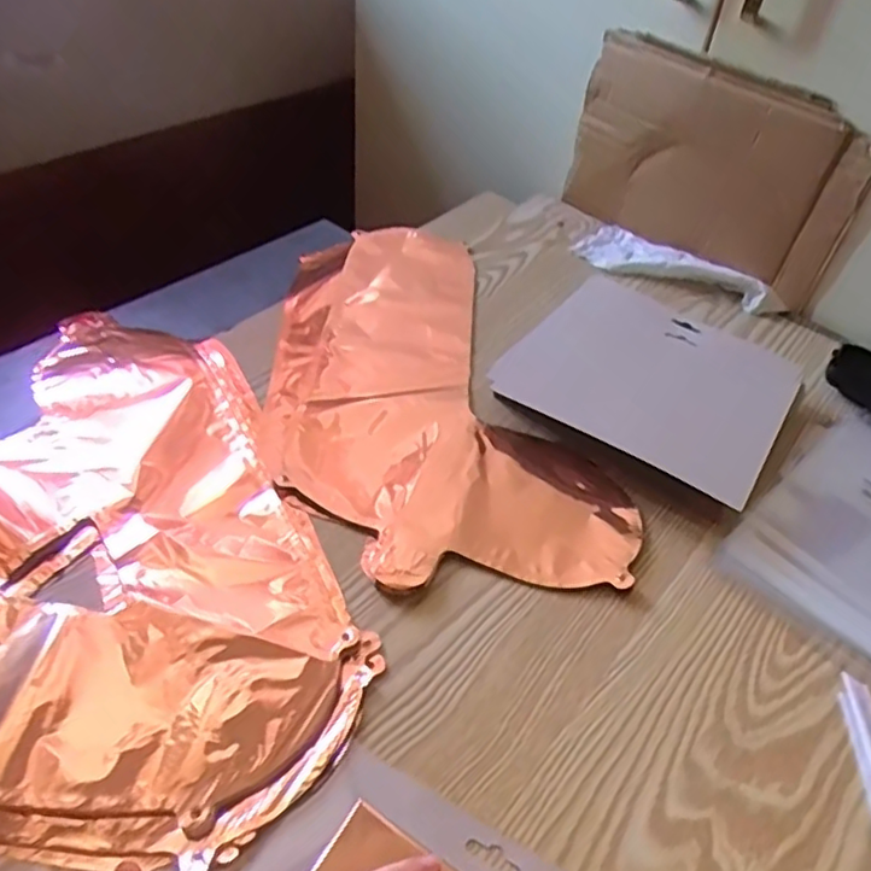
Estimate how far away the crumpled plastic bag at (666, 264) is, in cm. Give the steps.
Opposite edges: (578, 240), (786, 310)
Actual size ≈ 22.0 cm
Size in the image = √((786 − 578)² + (310 − 240)²) = 219 px
Focal length ≈ 730 px
Distance from the camera = focal length × actual size / size in the image = 730 × 22.0 / 219 = 73.3 cm
